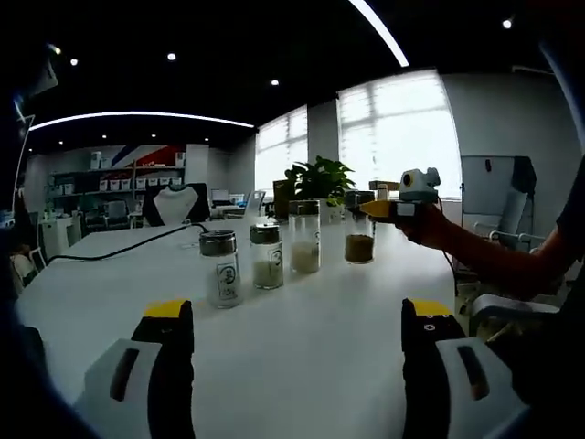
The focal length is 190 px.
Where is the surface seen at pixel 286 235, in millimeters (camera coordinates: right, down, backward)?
(-42, 60, -664)

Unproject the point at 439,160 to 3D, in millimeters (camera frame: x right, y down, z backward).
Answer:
(1642, -673, -1732)

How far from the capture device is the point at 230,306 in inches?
7.83

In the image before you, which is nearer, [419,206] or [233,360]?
[233,360]

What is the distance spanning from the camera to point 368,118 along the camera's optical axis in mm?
2319

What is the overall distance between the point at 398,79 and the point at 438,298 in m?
2.91

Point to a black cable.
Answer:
[119, 251]

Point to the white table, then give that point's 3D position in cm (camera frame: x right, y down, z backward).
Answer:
(302, 357), at (0.3, 11.2, -12.6)

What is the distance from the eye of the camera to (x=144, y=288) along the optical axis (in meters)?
0.21

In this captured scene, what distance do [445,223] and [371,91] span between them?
9.211ft

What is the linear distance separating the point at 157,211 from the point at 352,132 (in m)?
2.60

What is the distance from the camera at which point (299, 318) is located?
18.5 centimetres

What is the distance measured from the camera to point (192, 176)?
441.0 cm

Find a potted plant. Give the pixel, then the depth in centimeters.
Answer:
(321,177), 99.6 centimeters

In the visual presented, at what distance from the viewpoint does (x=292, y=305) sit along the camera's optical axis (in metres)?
0.21

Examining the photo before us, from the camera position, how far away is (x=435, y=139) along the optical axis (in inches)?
67.72

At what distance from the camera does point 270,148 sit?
3914 mm

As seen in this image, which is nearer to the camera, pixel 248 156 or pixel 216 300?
pixel 216 300

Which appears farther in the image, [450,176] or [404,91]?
[404,91]

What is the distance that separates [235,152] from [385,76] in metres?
4.21
